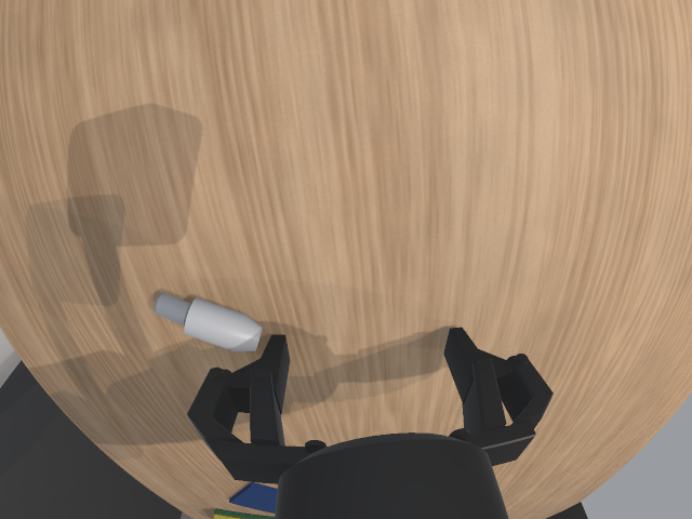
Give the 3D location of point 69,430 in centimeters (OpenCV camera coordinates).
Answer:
(-55.7, 34.6, 37.7)

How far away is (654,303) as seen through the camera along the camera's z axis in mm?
124

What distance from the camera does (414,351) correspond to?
12.2 centimetres

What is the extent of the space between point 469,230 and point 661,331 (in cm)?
20.8

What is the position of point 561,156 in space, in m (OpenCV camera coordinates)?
(0.074, -0.036, 0.085)

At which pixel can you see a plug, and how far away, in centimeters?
[211, 322], 9.6 centimeters

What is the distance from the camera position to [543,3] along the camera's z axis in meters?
0.060

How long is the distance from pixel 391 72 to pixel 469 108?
25 millimetres

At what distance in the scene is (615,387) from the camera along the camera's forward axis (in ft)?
0.541

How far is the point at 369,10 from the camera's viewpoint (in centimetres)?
6.5

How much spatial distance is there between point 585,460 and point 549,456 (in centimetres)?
13.1

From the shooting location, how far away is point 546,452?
20.4 cm

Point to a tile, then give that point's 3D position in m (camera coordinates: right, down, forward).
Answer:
(256,497), at (-0.075, 0.200, 0.198)

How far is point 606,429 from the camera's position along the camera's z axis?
0.688 ft

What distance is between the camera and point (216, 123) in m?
0.078
